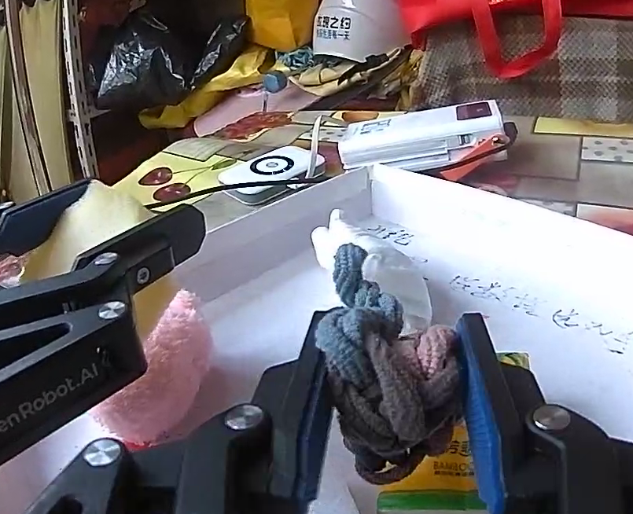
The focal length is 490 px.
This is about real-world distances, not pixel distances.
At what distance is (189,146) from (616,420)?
0.514 m

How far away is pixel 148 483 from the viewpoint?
0.243 feet

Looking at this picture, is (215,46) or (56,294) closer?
(56,294)

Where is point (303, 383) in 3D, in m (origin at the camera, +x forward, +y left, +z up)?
(0.095, 0.003, -0.025)

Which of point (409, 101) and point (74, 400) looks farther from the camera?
point (409, 101)

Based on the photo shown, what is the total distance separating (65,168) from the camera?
1026 millimetres

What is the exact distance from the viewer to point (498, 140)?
386 millimetres

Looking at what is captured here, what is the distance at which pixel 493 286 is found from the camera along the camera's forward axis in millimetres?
272

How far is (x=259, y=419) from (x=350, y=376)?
0.028 meters

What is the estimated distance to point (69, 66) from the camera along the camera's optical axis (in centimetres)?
92.5

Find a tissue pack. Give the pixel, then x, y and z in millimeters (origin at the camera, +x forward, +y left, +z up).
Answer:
(450,486), at (142, -40, -76)

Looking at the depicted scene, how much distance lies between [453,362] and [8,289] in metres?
0.118

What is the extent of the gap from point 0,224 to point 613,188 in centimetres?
43.2

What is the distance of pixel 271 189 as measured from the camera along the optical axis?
42.9cm

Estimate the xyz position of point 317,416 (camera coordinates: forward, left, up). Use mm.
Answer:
(91, 1, -31)

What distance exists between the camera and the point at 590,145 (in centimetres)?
42.1

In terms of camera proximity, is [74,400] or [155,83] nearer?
[74,400]

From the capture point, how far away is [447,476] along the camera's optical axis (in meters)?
0.145
